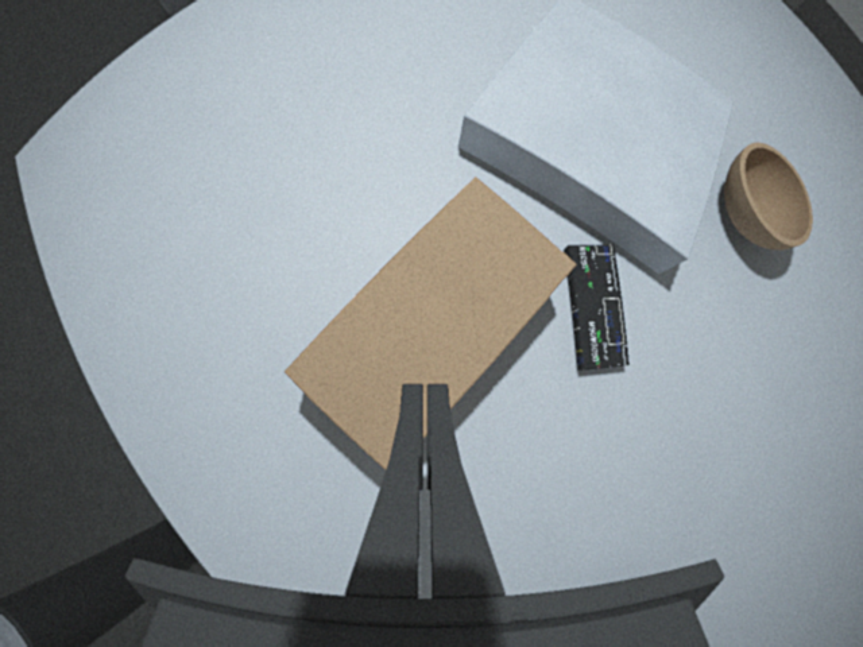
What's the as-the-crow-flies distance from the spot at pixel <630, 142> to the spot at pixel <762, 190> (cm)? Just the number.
15.6
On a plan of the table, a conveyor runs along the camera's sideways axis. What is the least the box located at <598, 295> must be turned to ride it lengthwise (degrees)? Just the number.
86
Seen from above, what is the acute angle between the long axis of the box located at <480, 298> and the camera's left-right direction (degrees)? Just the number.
47
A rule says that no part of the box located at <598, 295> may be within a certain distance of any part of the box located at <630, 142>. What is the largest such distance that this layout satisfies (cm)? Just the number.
0.7
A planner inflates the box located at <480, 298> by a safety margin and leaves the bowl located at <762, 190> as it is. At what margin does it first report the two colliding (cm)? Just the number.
15.9
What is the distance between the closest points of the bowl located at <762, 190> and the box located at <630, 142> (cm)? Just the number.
1.4
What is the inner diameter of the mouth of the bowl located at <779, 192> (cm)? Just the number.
7.7
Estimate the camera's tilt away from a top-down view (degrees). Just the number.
9
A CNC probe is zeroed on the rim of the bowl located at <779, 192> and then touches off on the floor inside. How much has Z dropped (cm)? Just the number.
4.3
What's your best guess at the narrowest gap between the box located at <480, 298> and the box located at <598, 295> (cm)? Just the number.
1.4
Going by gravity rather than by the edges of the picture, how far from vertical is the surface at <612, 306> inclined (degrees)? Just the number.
90
